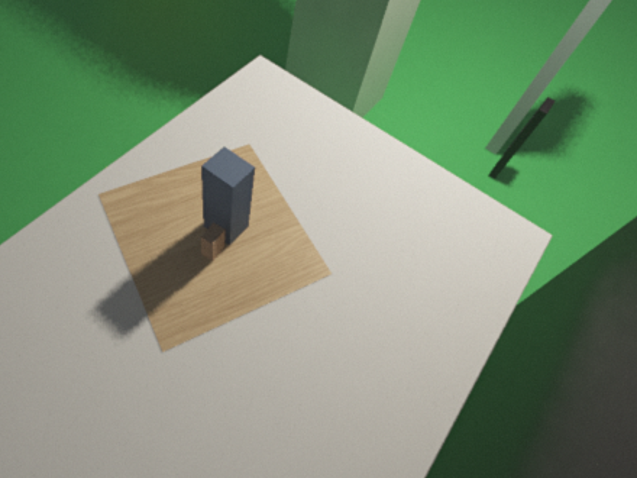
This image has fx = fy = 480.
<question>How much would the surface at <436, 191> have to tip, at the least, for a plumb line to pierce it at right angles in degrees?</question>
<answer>0</answer>
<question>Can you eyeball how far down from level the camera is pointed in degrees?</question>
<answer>58</answer>
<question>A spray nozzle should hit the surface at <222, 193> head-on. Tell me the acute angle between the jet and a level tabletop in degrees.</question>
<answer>0</answer>
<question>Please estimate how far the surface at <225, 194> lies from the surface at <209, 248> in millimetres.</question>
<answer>108</answer>
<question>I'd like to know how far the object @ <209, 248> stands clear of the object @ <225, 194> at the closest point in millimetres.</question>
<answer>7</answer>
